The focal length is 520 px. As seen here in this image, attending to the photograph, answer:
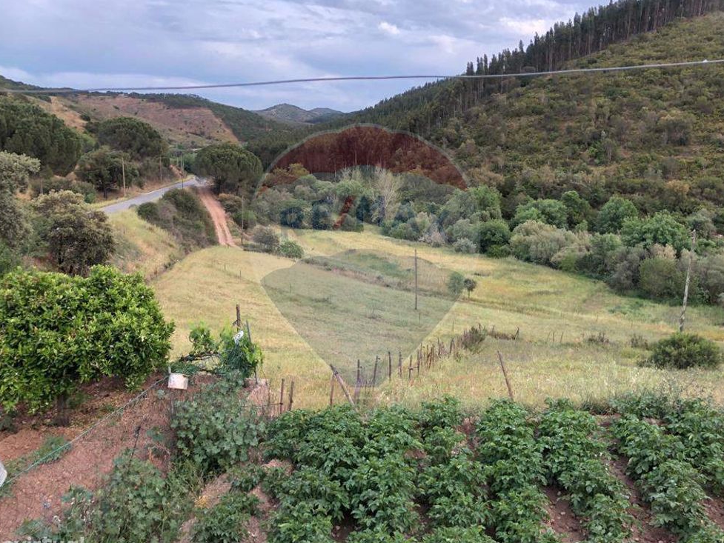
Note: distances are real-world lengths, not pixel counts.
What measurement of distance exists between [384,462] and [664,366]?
12640 millimetres

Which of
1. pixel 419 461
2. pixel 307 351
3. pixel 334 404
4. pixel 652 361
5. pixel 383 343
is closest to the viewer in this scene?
pixel 419 461

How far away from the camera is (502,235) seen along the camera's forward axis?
88.3 ft

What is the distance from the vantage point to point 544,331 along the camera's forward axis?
19.6 metres

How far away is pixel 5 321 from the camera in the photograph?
18.9 ft

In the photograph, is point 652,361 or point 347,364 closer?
point 347,364

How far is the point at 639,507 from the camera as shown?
16.1 feet

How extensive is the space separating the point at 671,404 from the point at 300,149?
18.4 feet

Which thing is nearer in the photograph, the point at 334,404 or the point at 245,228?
the point at 334,404

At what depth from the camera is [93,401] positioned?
22.1 ft

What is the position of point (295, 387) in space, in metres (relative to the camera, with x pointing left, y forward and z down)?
(1.03, 8.12, 1.80)

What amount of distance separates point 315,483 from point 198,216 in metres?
25.4

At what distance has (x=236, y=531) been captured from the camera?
4323mm

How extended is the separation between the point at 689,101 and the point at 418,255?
63.7 metres

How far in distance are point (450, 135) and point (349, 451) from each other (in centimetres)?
3005

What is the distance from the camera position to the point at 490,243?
2149 cm

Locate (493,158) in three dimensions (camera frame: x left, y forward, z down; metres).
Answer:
(-12.47, 49.44, -10.65)

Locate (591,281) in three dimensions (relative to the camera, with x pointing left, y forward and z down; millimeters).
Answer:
(-15063, 34280, 630)

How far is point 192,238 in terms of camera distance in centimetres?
2654

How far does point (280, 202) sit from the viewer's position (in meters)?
6.92

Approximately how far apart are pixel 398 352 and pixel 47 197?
14609mm

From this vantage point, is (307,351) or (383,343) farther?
(307,351)

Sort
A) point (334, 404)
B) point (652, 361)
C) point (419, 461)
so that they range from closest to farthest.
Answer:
1. point (419, 461)
2. point (334, 404)
3. point (652, 361)
